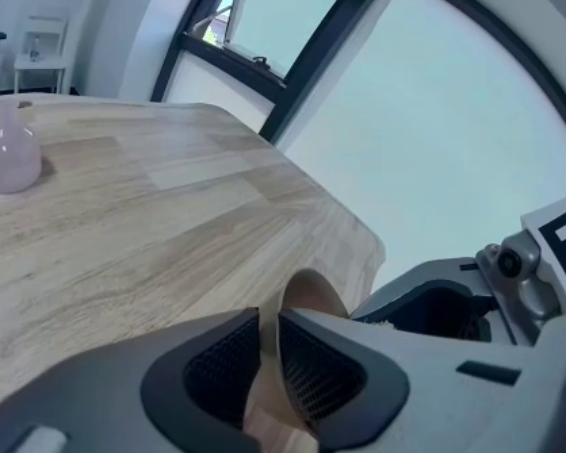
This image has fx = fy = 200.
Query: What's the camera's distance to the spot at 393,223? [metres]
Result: approx. 0.932 metres
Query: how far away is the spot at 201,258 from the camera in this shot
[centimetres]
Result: approx. 23.0 centimetres
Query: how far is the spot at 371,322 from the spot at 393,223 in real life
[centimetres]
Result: approx. 93.3 centimetres
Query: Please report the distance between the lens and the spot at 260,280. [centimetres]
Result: approx. 26.0 centimetres
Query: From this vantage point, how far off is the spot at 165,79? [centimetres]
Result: approx. 107.3 centimetres
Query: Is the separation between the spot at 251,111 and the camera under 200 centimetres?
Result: yes
